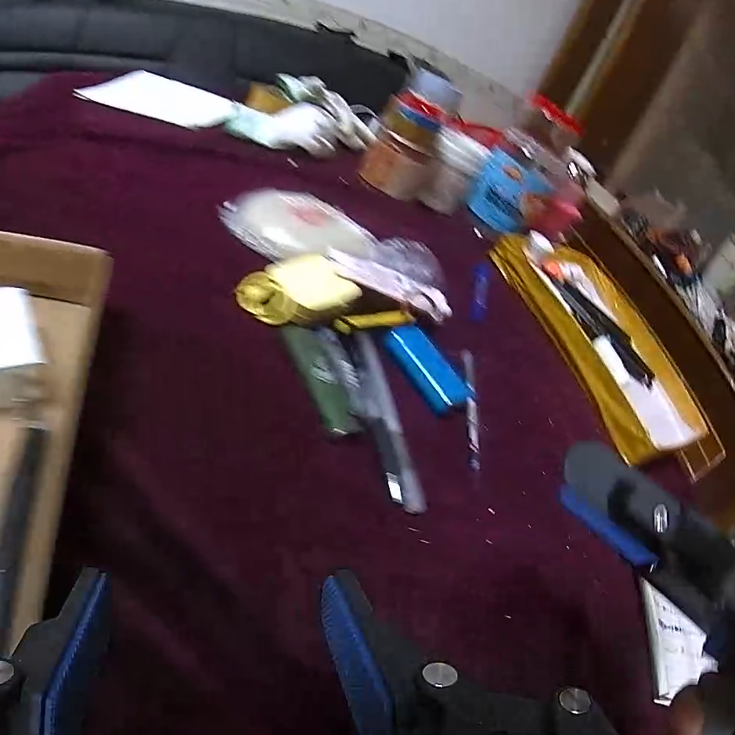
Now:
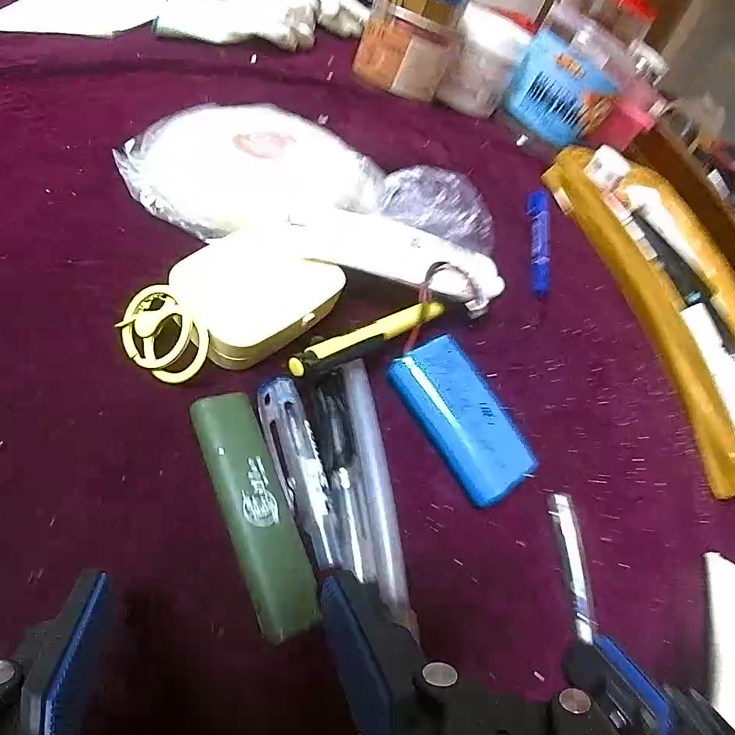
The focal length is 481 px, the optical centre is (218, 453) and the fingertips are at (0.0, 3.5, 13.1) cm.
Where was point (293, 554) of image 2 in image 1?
[341, 397]
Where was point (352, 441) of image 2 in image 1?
[366, 366]
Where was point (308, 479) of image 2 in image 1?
[346, 371]
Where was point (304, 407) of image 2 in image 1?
[342, 344]
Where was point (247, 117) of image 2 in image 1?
[297, 199]
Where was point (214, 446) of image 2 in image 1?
[296, 347]
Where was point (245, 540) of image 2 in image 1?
[317, 387]
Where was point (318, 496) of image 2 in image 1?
[351, 379]
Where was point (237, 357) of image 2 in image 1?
[304, 316]
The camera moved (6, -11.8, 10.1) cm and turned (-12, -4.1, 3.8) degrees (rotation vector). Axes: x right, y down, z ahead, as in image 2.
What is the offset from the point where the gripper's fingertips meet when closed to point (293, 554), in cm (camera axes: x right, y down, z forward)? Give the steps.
Same point in image 1: (341, 397)
Lens distortion: small
Corrected for the turn = (341, 397) rotated by (12, 4.1, -3.8) degrees = (378, 278)
Disparity in y = 278 - 554 = -276 px
Pixels from centre = 278 - 453 = -175 px
Depth = (focal length * move down - pixels from centre * move ahead) / disparity = (481 * (-11.8) - (-175) * 10.1) / (-276) = (-5675.8 - (-1767.5)) / (-276) = -3908.3 / (-276) = 14.2 cm
Right of the camera = (x - centre x) * depth / focal length = (293 - 218) * 14.2 / 481 = 2.2 cm
Down from the camera = (y - centre y) * depth / focal length = (554 - 453) * 14.2 / 481 = 3.0 cm
Offset = (right, down, depth) - fingertips = (2.2, 3.0, 14.2) - (0.0, 3.5, 13.1) = (2.2, -0.5, 1.1) cm
Between the fingers? maybe
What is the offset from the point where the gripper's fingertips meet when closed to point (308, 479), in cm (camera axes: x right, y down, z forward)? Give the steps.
Same point in image 1: (346, 371)
Lens distortion: small
Corrected for the turn = (346, 371) rotated by (12, 4.1, -3.8) degrees = (383, 248)
Disparity in y = 248 - 479 = -231 px
Pixels from centre = 248 - 453 = -205 px
Depth = (focal length * move down - pixels from centre * move ahead) / disparity = (481 * (-11.8) - (-205) * 10.1) / (-231) = (-5675.8 - (-2070.5)) / (-231) = -3605.3 / (-231) = 15.6 cm
Right of the camera = (x - centre x) * depth / focal length = (308 - 218) * 15.6 / 481 = 2.9 cm
Down from the camera = (y - centre y) * depth / focal length = (479 - 453) * 15.6 / 481 = 0.8 cm
Offset = (right, down, depth) - fingertips = (2.9, 0.8, 15.6) - (0.0, 3.5, 13.1) = (2.9, -2.7, 2.5) cm
Between the fingers? no
